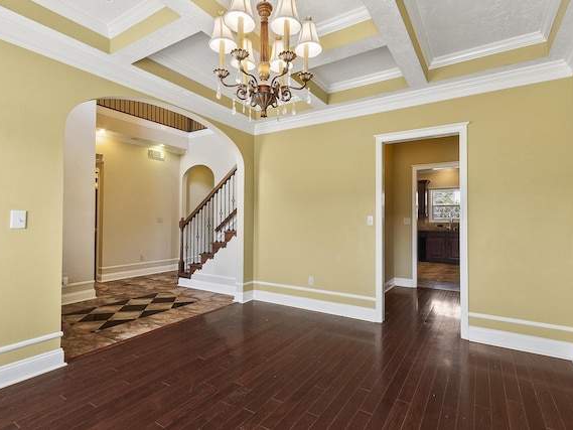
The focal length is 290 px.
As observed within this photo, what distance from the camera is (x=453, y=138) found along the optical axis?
5.52 m

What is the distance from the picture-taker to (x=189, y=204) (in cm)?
801

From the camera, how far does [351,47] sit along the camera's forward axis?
2.75 metres

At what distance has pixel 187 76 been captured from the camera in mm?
3608

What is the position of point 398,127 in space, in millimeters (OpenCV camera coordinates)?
(1457, -1140, 3806)

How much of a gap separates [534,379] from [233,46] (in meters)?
3.68

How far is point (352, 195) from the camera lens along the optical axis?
413 cm

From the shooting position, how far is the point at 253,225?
504cm

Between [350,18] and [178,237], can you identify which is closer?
[350,18]

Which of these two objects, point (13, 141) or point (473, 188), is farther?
point (473, 188)

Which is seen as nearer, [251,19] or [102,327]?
[251,19]

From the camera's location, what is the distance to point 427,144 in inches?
226

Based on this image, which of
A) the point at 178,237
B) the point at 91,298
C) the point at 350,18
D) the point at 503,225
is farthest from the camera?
the point at 178,237

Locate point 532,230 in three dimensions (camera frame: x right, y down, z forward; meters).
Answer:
(2.56, 0.16, 3.02)

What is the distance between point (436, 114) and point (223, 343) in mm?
3653

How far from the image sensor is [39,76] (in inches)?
102

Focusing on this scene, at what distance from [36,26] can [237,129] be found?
2.57 metres

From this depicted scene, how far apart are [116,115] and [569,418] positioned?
7.54 meters

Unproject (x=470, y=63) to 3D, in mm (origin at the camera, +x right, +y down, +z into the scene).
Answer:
(1998, -1636, 3153)

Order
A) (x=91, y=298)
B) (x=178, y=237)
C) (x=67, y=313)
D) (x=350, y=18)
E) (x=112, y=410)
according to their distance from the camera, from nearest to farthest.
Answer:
(x=112, y=410), (x=350, y=18), (x=67, y=313), (x=91, y=298), (x=178, y=237)

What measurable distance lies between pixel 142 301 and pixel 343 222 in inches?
137

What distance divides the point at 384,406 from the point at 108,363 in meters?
2.46

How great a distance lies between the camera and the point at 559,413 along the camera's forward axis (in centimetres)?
203
